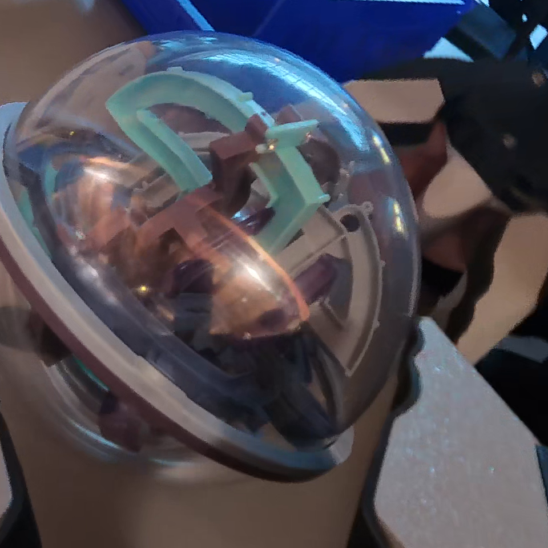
- the depth at the point at (514, 291), in centimetres? Just the number.
= 21.6
- So how far away from us is the point at (427, 381) in this picture, in centimetres? Just the number.
= 10.1
- hey which is further back, the point at (307, 291) or the point at (101, 479)
= point at (101, 479)
- Find the distance between the point at (406, 165) and the camera. (Unit: centimetres) Just the number.
= 27.4
- Let me know the depth of the point at (229, 387). (Unit: centimetres) Just the number.
= 10.4
